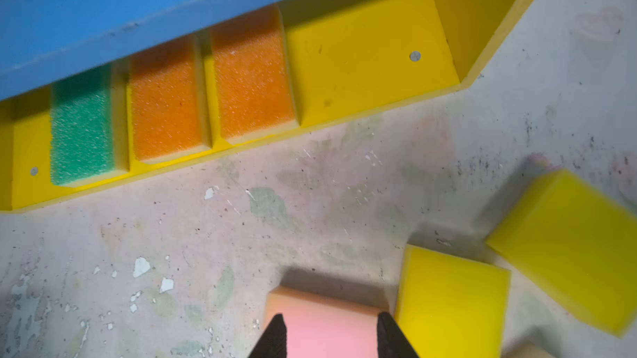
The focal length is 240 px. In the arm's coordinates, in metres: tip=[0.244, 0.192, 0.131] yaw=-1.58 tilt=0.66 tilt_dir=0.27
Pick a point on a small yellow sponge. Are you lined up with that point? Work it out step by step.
Small yellow sponge: pixel (454, 292)
Going straight down, the gripper lands at: (353, 273)
Error right in the picture ≈ 0.075 m
Error up in the picture ≈ -0.005 m
Picture right, in the arm's axes = (cos(yaw), sin(yaw)) = (cos(-1.58), sin(-1.58)) = (-0.009, -1.000)
Picture up, in the arm's axes = (-sin(yaw), cos(yaw)) = (1.000, -0.009)
Move = error right · picture right + error up · picture up = 0.075 · (-0.009, -1.000) + (-0.005) · (1.000, -0.009) = (-0.006, -0.075) m
New position = tip + move = (0.244, 0.192) + (-0.006, -0.075) = (0.238, 0.117) m
Distance to move = √((-0.006)² + (-0.075)²) = 0.075 m
Lined up (within 0.02 m)? 0.075 ≥ 0.02, so no
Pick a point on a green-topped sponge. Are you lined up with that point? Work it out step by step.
Green-topped sponge: pixel (89, 125)
Going straight down, the gripper lands at: (353, 273)
Error right in the picture ≈ -0.259 m
Error up in the picture ≈ 0.135 m
Picture right, in the arm's axes = (cos(yaw), sin(yaw)) = (cos(-1.58), sin(-1.58)) = (-0.009, -1.000)
Picture up, in the arm's axes = (-sin(yaw), cos(yaw)) = (1.000, -0.009)
Move = error right · picture right + error up · picture up = -0.259 · (-0.009, -1.000) + 0.135 · (1.000, -0.009) = (0.137, 0.258) m
New position = tip + move = (0.244, 0.192) + (0.137, 0.258) = (0.381, 0.450) m
Distance to move = √(0.137² + 0.258²) = 0.292 m
Lined up (within 0.02 m)? 0.292 ≥ 0.02, so no
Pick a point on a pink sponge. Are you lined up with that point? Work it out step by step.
Pink sponge: pixel (331, 347)
Going straight down, the gripper lands at: (353, 273)
Error right in the picture ≈ -0.016 m
Error up in the picture ≈ -0.046 m
Picture right, in the arm's axes = (cos(yaw), sin(yaw)) = (cos(-1.58), sin(-1.58)) = (-0.009, -1.000)
Picture up, in the arm's axes = (-sin(yaw), cos(yaw)) = (1.000, -0.009)
Move = error right · picture right + error up · picture up = -0.016 · (-0.009, -1.000) + (-0.046) · (1.000, -0.009) = (-0.046, 0.016) m
New position = tip + move = (0.244, 0.192) + (-0.046, 0.016) = (0.198, 0.208) m
Distance to move = √((-0.046)² + 0.016²) = 0.049 m
Lined up (within 0.02 m)? 0.049 ≥ 0.02, so no
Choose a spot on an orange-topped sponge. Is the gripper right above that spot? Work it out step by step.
Orange-topped sponge: pixel (254, 93)
Going straight down, the gripper lands at: (353, 273)
Error right in the picture ≈ -0.083 m
Error up in the picture ≈ 0.151 m
Picture right, in the arm's axes = (cos(yaw), sin(yaw)) = (cos(-1.58), sin(-1.58)) = (-0.009, -1.000)
Picture up, in the arm's axes = (-sin(yaw), cos(yaw)) = (1.000, -0.009)
Move = error right · picture right + error up · picture up = -0.083 · (-0.009, -1.000) + 0.151 · (1.000, -0.009) = (0.152, 0.082) m
New position = tip + move = (0.244, 0.192) + (0.152, 0.082) = (0.396, 0.274) m
Distance to move = √(0.152² + 0.082²) = 0.173 m
Lined up (within 0.02 m)? 0.173 ≥ 0.02, so no
